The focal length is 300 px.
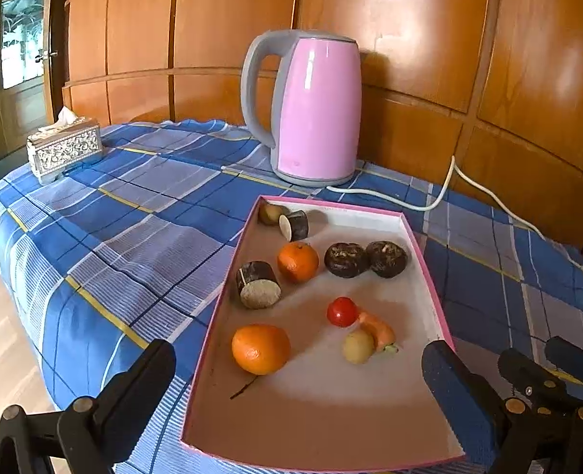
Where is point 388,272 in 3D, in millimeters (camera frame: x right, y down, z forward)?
(99, 36, 289)

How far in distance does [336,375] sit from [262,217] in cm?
21.0

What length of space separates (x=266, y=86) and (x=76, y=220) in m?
0.485

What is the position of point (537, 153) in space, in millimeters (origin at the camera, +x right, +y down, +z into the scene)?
(476, -172, 411)

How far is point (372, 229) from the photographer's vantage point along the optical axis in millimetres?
371

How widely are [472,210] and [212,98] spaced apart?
26.15 inches

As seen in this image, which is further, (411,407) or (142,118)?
(142,118)

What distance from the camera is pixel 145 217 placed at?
1.202 feet

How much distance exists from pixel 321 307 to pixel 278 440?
127 mm

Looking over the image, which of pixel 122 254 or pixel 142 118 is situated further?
pixel 142 118

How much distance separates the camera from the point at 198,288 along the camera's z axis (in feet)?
0.883

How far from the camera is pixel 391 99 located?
1.682 ft

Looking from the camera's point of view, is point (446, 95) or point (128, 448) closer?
point (128, 448)

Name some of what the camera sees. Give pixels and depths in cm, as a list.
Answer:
- pink-rimmed tray (434, 305): 23.7 cm
- tomato (343, 311): 23.2 cm

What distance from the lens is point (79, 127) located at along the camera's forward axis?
1.553ft

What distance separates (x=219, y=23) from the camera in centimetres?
56.9

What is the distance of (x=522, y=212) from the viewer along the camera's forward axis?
0.475m

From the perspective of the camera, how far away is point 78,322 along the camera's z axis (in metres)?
0.222
